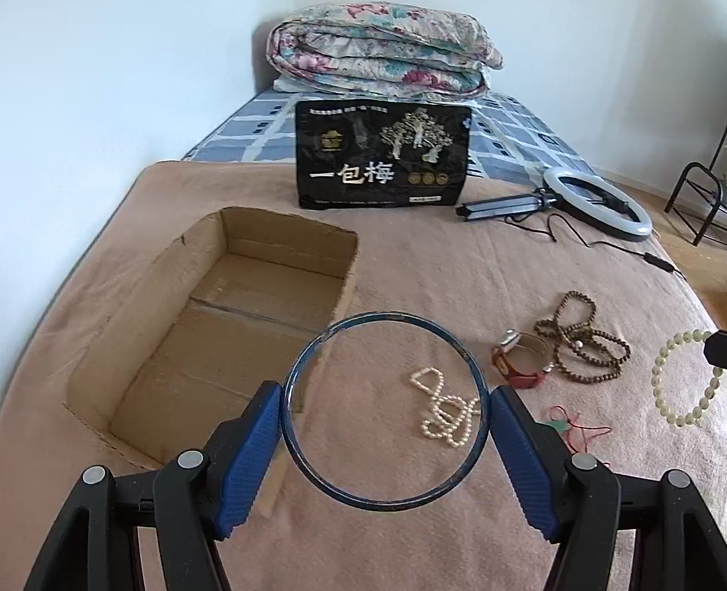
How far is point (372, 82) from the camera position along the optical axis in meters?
0.991

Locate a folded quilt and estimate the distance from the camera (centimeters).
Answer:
(384, 56), 92.9 centimeters

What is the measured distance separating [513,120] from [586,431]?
110.2 cm

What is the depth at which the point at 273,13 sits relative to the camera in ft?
3.089

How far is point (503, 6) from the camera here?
1080 mm

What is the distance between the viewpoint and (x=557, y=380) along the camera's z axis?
0.992 feet

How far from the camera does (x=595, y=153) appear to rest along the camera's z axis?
1.522 meters

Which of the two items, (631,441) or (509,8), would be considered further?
(509,8)

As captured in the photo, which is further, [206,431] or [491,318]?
[491,318]

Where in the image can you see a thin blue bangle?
(381, 321)

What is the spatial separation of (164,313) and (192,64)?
60.6 cm

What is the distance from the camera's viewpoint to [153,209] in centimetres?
45.4

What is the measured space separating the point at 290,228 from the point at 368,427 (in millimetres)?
208

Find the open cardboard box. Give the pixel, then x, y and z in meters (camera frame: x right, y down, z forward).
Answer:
(233,302), at (-0.128, 0.007, 0.336)

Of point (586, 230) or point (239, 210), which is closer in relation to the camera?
point (239, 210)

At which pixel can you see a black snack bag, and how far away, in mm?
[384, 163], 455 mm

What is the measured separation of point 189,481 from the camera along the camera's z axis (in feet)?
0.213

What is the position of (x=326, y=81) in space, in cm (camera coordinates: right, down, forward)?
(-12.3, -66.4, 97.0)

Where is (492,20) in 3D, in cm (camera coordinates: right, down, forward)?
(54.0, -120.5, 114.1)

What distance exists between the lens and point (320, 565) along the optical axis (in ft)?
0.616

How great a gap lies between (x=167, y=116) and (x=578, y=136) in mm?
1821
